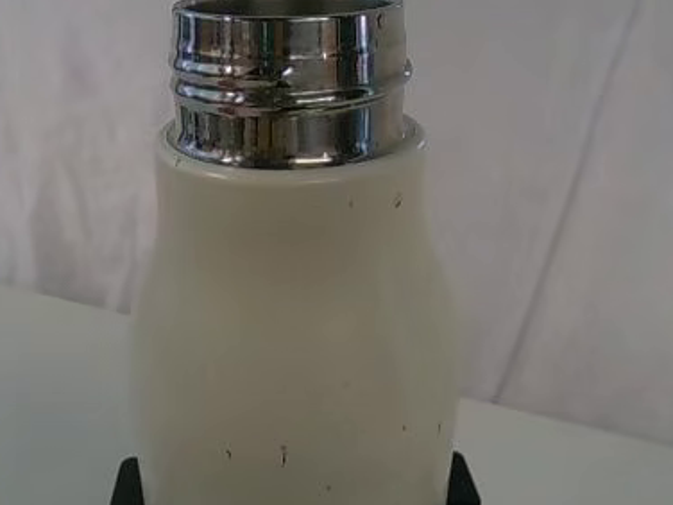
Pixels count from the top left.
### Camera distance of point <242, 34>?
Around 10.9 centimeters.

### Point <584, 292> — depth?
It's roughly 50.1 centimeters from the lens.

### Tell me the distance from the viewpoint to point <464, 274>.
52.0 centimeters or so.

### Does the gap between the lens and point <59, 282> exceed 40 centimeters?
Yep.

